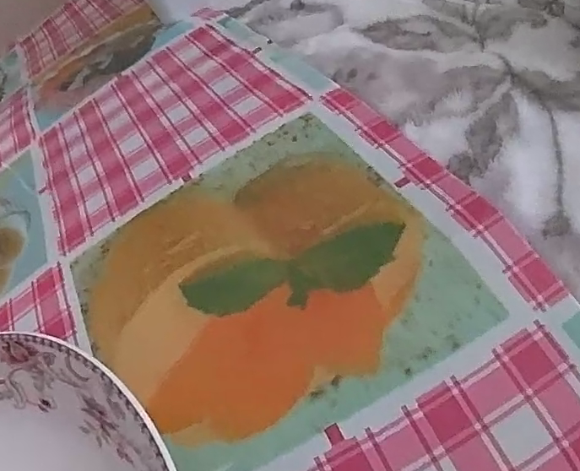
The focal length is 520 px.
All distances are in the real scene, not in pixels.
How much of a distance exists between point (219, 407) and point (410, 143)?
4.27 inches

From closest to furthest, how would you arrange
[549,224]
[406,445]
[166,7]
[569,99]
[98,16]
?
[406,445], [549,224], [569,99], [166,7], [98,16]

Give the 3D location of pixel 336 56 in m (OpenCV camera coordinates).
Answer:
(0.024, -0.082, 0.226)

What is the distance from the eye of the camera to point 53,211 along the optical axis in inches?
8.85

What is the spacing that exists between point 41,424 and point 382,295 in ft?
0.350

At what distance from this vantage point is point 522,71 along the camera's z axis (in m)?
0.183

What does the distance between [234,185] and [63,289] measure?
76 mm

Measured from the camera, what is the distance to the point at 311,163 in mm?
184

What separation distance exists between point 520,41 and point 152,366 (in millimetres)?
195

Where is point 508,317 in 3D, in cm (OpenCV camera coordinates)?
(5.7, 1.7, 12.4)

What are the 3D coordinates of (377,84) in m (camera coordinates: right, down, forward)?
(0.037, -0.062, 0.203)

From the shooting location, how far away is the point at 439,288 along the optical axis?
0.446 feet

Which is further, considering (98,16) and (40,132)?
(98,16)

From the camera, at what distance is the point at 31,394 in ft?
0.448

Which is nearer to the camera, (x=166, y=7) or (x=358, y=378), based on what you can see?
(x=358, y=378)

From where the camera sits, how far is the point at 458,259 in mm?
140

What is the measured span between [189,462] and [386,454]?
0.052m

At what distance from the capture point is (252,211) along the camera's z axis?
0.178 meters

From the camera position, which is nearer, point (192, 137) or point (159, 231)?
point (159, 231)

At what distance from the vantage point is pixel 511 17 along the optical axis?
210 millimetres

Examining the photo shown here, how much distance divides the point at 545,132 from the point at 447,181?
0.141ft

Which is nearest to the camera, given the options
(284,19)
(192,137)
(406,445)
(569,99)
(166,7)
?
(406,445)

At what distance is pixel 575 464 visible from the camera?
0.096 m
